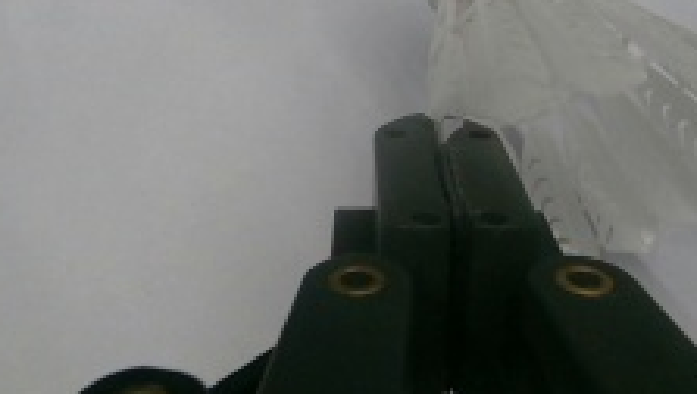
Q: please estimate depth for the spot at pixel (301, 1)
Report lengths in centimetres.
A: 17.5 centimetres
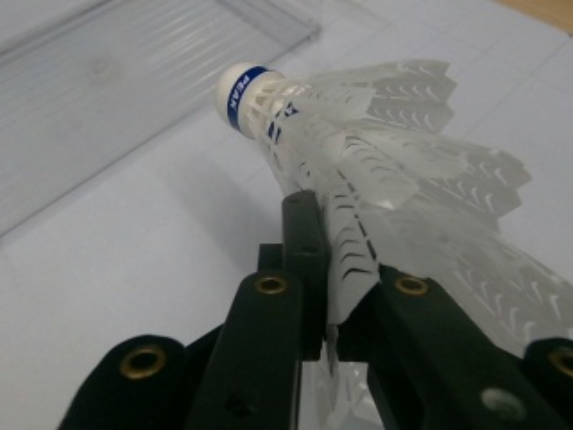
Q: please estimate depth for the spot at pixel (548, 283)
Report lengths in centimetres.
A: 15.8 centimetres
